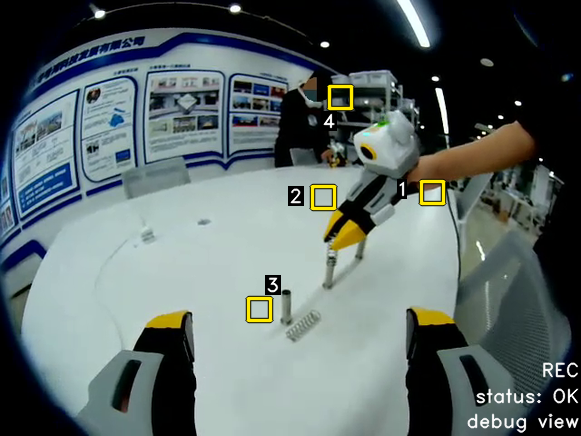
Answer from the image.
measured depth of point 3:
25.5 cm
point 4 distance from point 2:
294.4 cm
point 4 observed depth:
274.4 cm
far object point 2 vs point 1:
Point 1
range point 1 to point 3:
125.0 cm
